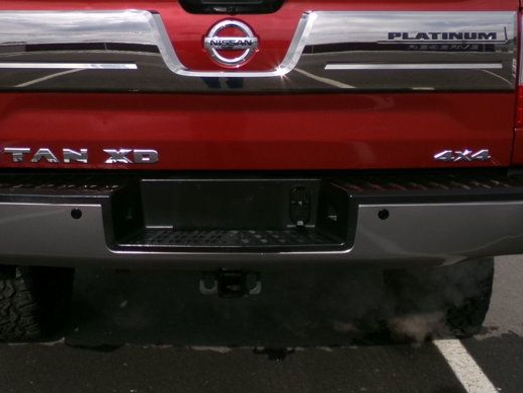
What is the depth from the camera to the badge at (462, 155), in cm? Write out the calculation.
Edges: (433, 156), (491, 155)
Physical size parallel to the image plane: about 17.1 cm
Size in pixels = sqrt((491 - 433)^2 + (156 - 155)^2) = 58 px
Focal length: about 720 px
Distance from the camera = focal length * physical size / size in pixels = 720 * 17.1 / 58 = 212.3 cm
